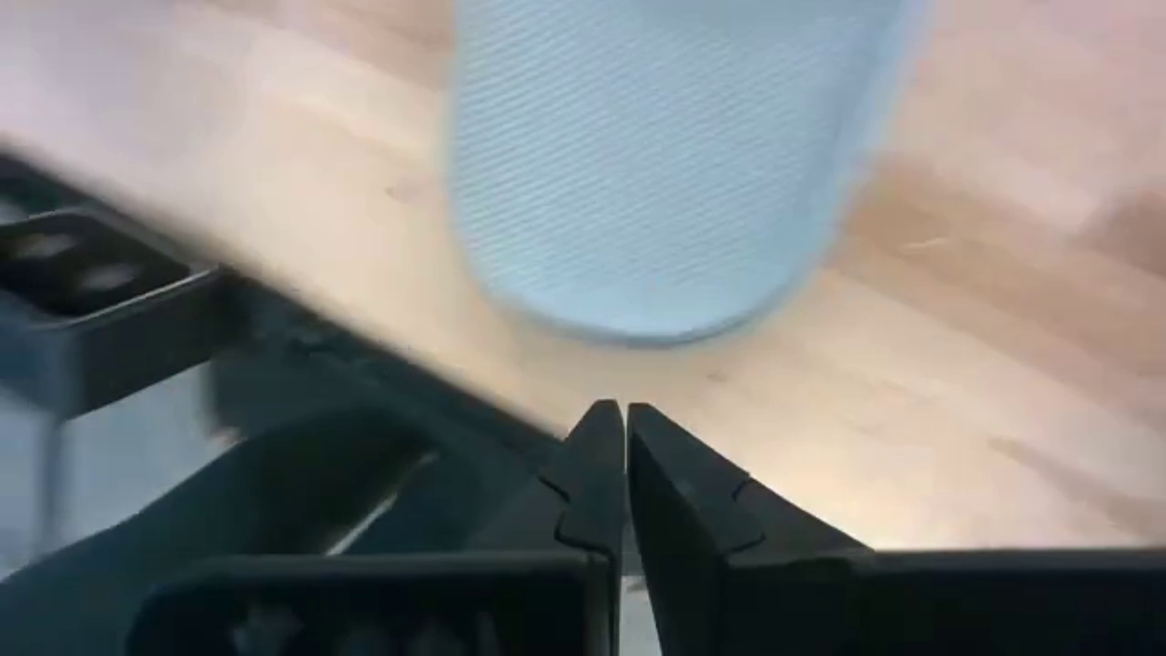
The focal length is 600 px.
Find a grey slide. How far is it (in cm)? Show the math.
Pixel: (669, 119)
Opposite edges: (452, 172), (859, 172)
Size in pixels = 859 - 452 = 407 px
Real size ≈ 8.7 cm
Distance = focal length · real size / size in pixels = 600 · 8.7 / 407 = 12.8 cm
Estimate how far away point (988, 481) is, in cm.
13.2
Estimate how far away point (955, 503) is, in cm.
13.5
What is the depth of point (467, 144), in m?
0.132
